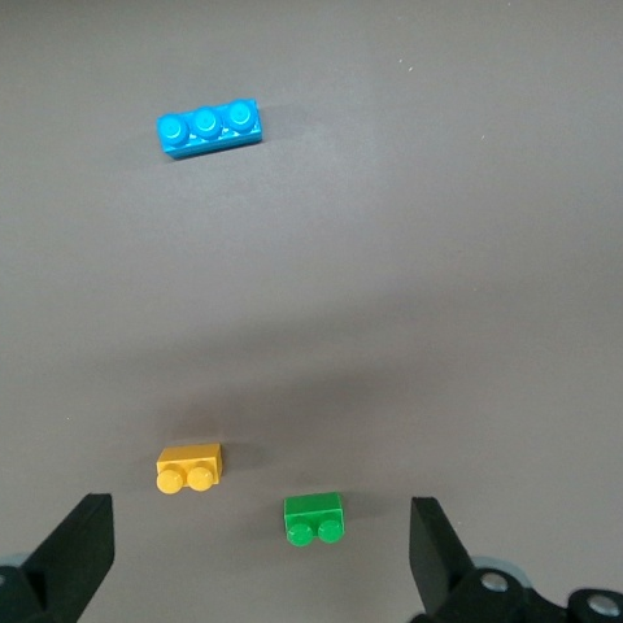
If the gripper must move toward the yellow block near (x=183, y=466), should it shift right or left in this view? left
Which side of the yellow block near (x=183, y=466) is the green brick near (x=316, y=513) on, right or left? right
